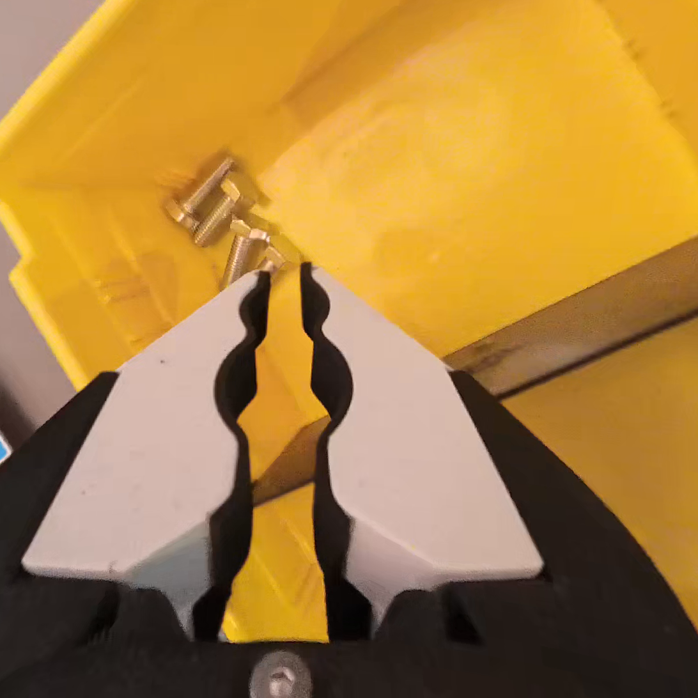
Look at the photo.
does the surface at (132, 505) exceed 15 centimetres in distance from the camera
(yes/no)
No.

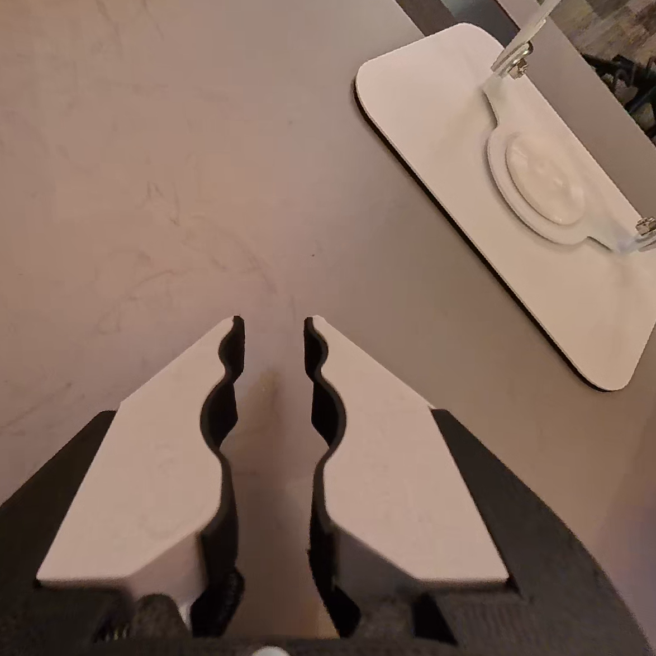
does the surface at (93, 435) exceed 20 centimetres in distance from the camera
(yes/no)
No.

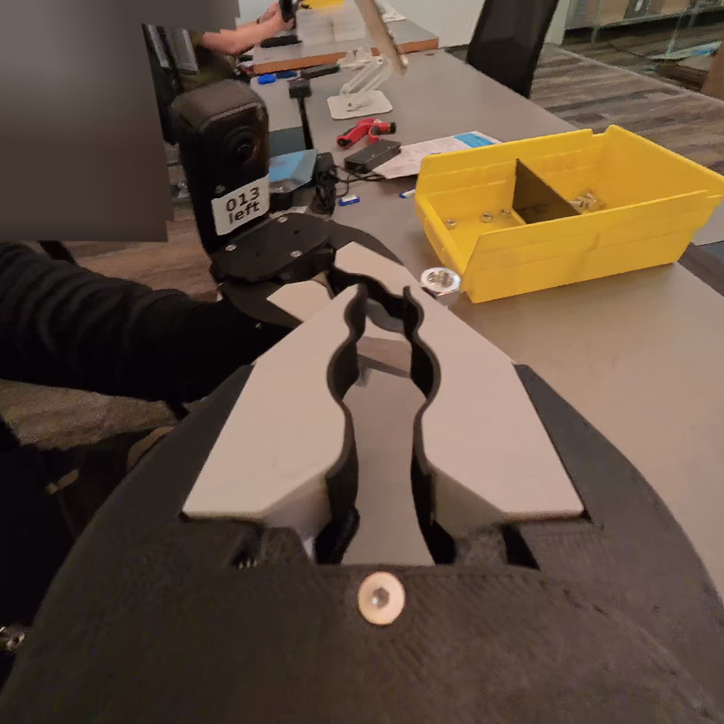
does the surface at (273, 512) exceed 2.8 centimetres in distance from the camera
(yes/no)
Yes.

